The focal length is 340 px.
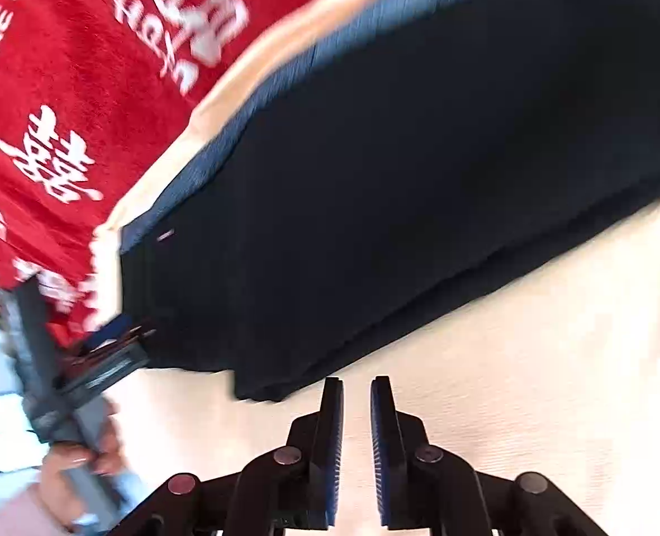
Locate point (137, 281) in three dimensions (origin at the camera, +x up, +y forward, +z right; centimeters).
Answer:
(-1.0, 33.8, -21.5)

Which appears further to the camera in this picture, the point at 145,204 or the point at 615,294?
the point at 145,204

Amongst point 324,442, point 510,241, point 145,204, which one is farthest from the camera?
point 145,204

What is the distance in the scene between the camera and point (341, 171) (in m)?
0.172

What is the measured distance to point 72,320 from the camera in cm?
86.3

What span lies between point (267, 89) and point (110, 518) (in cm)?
33.3

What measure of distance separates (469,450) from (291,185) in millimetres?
165

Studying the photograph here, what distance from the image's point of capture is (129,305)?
33.8cm

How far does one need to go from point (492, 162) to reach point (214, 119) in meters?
0.248

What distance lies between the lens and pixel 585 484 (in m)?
0.086

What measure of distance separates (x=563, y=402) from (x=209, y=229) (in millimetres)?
260

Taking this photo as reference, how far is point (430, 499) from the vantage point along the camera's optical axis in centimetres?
6.4

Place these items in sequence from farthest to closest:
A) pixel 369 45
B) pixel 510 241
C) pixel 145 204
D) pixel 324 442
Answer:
pixel 145 204
pixel 369 45
pixel 510 241
pixel 324 442

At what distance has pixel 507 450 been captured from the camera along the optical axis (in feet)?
0.362

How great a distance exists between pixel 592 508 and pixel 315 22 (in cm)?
32.1

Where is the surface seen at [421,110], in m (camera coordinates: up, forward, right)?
(0.075, 0.144, 0.041)

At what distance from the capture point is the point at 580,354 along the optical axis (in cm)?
9.8

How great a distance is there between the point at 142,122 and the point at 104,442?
0.339m

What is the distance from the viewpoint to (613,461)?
8.1cm

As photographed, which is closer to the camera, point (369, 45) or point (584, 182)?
point (584, 182)

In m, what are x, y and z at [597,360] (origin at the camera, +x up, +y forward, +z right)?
(-0.031, 0.093, 0.097)

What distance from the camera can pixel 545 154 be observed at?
0.109 meters

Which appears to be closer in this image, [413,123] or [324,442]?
[324,442]
